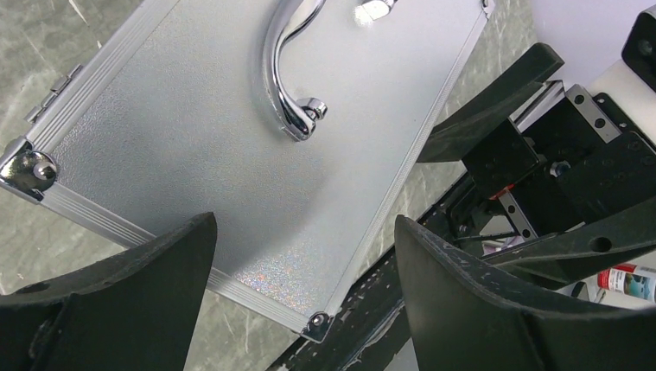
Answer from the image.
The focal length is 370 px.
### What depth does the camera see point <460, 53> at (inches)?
Depth: 9.4 in.

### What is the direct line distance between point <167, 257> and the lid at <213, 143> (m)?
That's roughly 0.060 m.

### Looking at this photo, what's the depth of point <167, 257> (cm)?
That's 10.2 cm.

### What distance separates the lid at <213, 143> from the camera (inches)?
Somewhere near 5.9 in.

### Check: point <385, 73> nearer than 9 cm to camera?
No.

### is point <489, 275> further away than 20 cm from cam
No.

